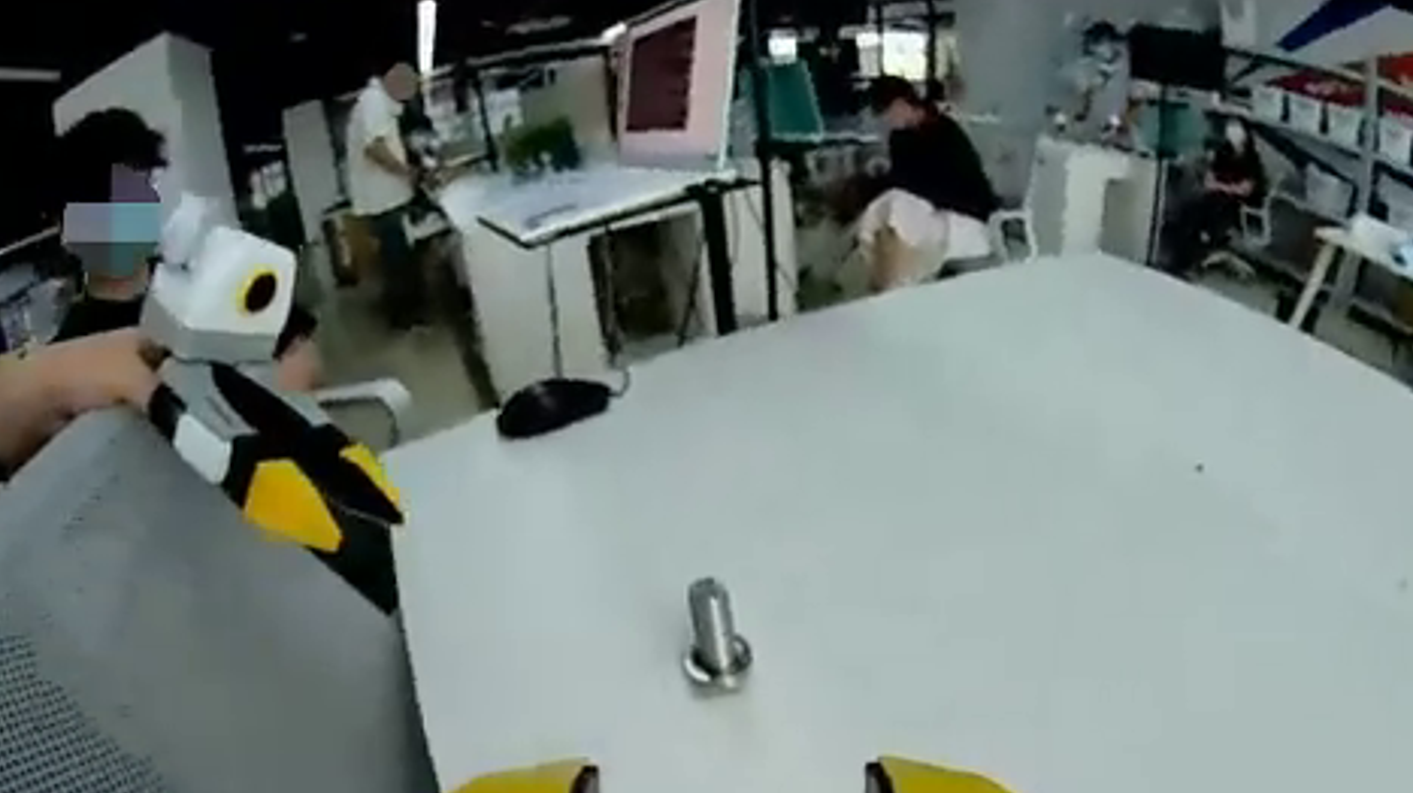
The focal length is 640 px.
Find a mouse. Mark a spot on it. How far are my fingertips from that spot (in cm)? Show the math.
Where the fingertips would meet: pixel (756, 747), depth ≈ 12.8 cm
Mouse: pixel (549, 404), depth ≈ 59.1 cm
Forward = object depth - fingertip depth = 59.1 - 12.8 = 46.3 cm
Right of the fingertips ≈ -15.7 cm
Down from the fingertips ≈ -13.3 cm
Total distance = √(forward² + right² + down²) = √(46.3² + (-15.7)² + (-13.3)²) = 50.7 cm
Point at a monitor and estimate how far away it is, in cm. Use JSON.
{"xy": [676, 49], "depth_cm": 72.0}
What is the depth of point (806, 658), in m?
0.341
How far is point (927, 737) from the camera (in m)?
0.288
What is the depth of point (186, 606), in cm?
22.2
